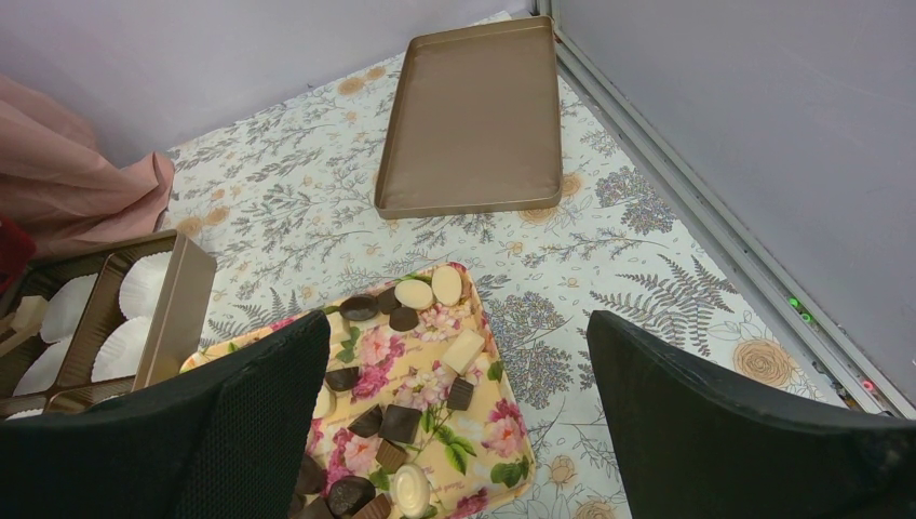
Could you estimate how far the brown divided box at pixel (x=179, y=314) is from the fingertips of the gripper? (in cm)
=> 41.9 cm
Along the approach direction, how far must the gripper still advance to reach the chocolate at pixel (x=402, y=416)? (in cm)
=> 6.3 cm
Compute the distance along the gripper's forward axis from the finger tips to the flower-patterned tray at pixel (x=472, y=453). (in cm)
=> 3.8 cm
From the wrist camera, does the chocolate at pixel (x=402, y=416) show up left or right of the gripper?
=> Left
Lateral offset, tool tip to the flower-patterned tray? (in cm)
=> 0.9 cm to the right
